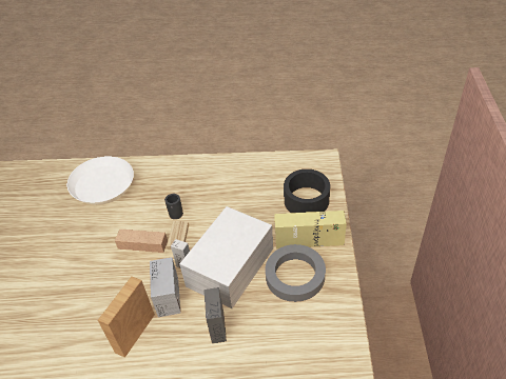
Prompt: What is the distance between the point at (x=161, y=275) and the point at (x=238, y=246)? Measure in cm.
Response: 14

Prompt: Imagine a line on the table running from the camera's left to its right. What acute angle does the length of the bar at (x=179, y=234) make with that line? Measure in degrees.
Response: 85

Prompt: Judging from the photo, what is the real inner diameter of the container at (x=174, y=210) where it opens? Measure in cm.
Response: 2

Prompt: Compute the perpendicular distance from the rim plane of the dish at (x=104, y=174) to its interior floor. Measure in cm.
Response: 2

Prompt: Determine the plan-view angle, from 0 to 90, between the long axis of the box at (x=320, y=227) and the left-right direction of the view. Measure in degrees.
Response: 1

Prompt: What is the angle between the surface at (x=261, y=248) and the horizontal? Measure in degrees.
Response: 89

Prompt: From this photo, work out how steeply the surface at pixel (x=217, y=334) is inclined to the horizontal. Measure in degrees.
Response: 90

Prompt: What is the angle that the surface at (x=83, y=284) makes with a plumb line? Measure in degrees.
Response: 90

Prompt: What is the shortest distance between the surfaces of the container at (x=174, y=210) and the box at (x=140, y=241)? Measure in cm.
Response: 5

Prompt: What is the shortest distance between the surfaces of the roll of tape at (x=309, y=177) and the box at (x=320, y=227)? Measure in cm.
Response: 4

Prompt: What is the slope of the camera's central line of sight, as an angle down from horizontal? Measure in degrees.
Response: 47

